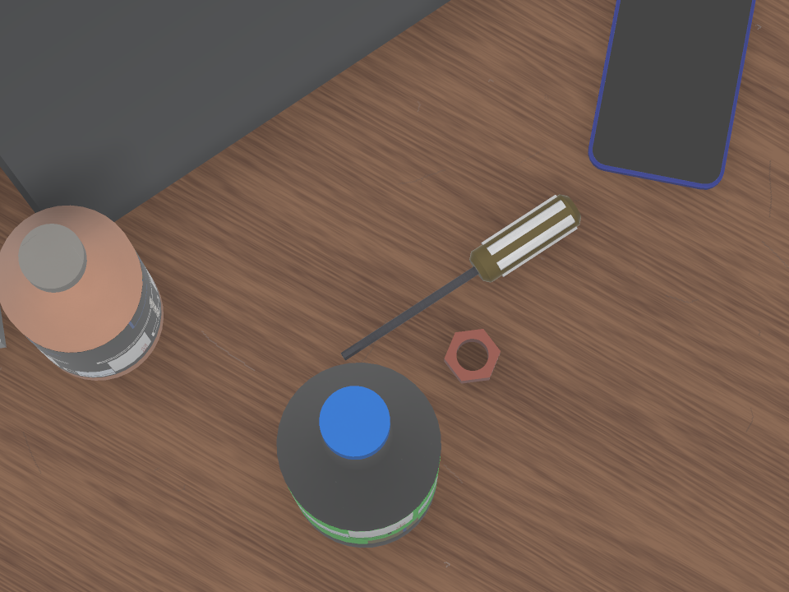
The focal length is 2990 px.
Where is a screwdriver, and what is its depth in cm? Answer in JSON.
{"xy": [497, 256], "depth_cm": 155.6}
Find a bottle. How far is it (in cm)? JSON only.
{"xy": [360, 453], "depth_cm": 126.0}
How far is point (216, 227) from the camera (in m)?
1.58
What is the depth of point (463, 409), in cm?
156.5
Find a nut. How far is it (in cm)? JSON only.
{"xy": [477, 338], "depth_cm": 155.6}
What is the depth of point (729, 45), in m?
1.58
